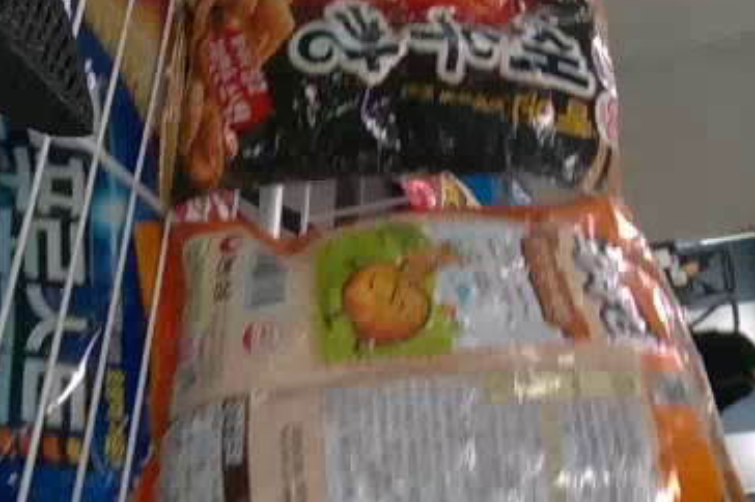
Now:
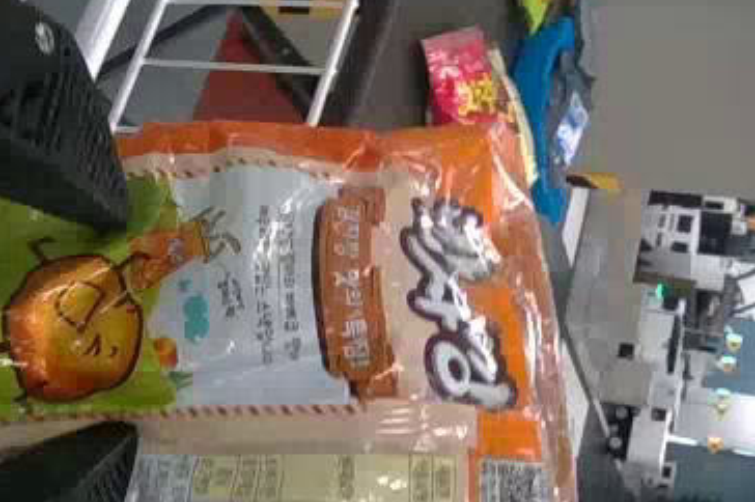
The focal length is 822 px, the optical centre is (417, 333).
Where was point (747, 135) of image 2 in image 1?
[664, 183]
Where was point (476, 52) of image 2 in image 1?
hidden
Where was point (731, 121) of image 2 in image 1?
[647, 175]
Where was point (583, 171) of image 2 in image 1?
hidden
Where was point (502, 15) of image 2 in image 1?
hidden
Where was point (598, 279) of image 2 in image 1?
hidden
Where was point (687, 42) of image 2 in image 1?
hidden
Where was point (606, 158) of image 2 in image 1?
hidden
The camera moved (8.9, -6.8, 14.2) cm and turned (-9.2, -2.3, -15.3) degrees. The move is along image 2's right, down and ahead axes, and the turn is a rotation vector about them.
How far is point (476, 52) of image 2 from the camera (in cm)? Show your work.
Same point in image 1: hidden, so can't triangulate
Depth by eye ≈ 105.6 cm
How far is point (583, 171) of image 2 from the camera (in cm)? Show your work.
Same point in image 1: hidden, so can't triangulate
Depth by eye ≈ 222.4 cm
